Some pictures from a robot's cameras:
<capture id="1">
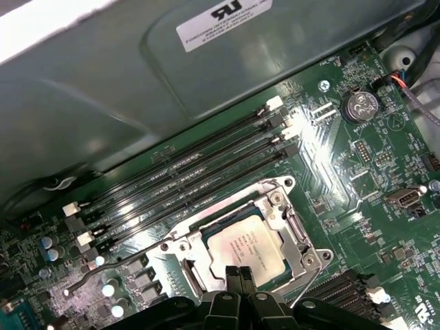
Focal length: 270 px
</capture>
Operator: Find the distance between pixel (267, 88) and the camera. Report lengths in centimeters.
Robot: 18.5cm.
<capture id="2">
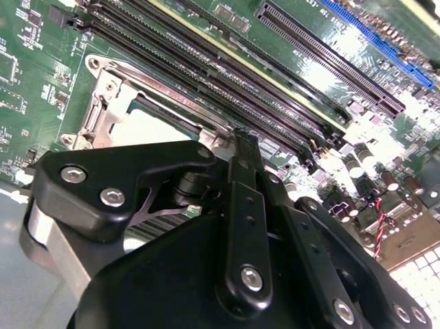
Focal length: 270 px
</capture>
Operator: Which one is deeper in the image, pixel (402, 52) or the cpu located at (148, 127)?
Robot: The cpu located at (148, 127).
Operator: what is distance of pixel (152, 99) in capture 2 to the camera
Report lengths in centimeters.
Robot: 14.7cm.
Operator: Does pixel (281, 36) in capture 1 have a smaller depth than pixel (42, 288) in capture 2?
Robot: Yes.
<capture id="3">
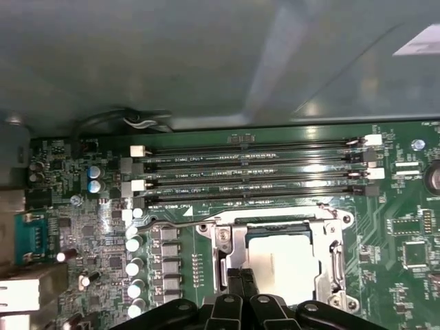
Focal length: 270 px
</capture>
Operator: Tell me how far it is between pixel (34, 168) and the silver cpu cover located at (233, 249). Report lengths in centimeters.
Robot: 13.7cm.
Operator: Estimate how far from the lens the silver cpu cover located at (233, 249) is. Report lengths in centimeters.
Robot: 16.9cm.
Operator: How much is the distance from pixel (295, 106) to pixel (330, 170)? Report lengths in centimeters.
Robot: 5.9cm.
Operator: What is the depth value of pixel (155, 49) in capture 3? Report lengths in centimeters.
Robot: 8.1cm.
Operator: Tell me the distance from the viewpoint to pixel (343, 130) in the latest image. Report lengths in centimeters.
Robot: 17.7cm.
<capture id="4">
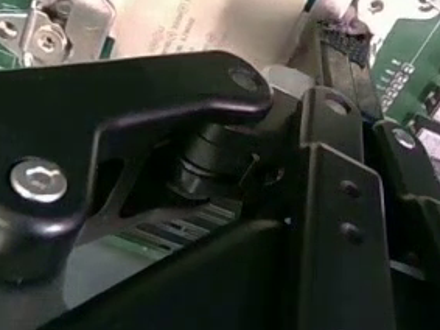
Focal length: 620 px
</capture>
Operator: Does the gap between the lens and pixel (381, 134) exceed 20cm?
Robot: No.
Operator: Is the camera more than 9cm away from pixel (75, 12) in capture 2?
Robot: Yes.
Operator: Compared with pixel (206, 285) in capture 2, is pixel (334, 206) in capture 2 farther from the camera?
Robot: Yes.
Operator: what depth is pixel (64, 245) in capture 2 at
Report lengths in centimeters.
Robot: 7.0cm.
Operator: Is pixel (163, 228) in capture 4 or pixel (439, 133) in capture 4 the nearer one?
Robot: Pixel (439, 133) in capture 4.
